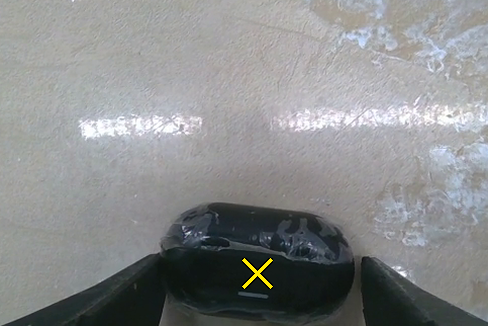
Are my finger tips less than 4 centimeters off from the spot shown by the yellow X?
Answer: Yes
